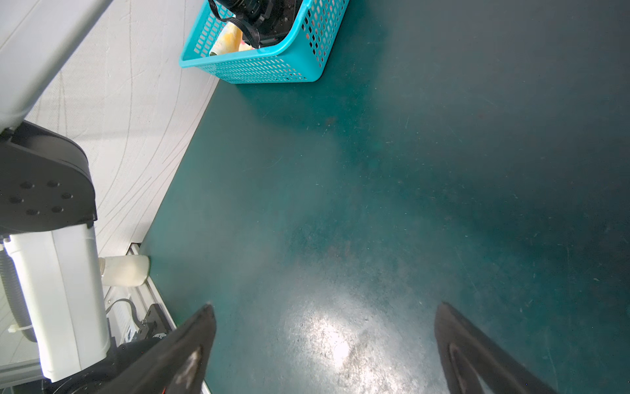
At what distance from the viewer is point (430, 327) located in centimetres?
21.3

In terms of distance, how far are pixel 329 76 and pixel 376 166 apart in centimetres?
18.9

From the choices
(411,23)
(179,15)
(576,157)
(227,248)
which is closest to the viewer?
(576,157)

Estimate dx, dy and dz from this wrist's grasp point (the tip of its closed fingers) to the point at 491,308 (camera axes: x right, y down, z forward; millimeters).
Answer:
(150, 47, 101)

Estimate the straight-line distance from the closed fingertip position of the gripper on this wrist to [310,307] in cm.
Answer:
20.7

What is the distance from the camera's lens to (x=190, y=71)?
1.829ft

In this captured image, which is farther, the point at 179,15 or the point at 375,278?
the point at 179,15

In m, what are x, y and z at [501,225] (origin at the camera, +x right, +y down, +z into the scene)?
(0.168, 0.030, 0.208)

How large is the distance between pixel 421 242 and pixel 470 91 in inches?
6.82

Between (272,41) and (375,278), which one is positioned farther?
(272,41)

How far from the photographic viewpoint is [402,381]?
21.2 cm

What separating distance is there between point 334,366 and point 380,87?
0.340 metres

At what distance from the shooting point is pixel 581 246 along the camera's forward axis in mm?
178

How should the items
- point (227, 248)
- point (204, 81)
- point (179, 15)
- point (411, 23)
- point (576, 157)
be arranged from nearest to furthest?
point (576, 157) → point (411, 23) → point (227, 248) → point (179, 15) → point (204, 81)

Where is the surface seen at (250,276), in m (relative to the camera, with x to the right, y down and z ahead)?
(-0.111, 0.125, 0.345)

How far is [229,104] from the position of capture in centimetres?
53.1

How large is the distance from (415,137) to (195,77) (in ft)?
1.878

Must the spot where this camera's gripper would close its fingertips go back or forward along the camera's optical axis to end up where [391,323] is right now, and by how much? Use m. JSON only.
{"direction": "forward", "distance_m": 0.136}

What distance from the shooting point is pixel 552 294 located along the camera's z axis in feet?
0.587

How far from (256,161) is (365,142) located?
0.701 feet

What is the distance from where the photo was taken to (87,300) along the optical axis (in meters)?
0.252

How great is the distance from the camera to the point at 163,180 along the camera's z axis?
0.587 metres

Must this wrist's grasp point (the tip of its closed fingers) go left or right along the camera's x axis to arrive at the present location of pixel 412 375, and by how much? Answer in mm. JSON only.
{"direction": "right", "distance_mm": 87}

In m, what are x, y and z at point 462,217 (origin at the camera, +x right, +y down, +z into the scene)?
(0.143, 0.025, 0.226)

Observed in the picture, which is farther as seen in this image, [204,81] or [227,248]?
[204,81]

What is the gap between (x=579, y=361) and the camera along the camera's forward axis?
0.163 meters

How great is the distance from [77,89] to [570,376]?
784 millimetres
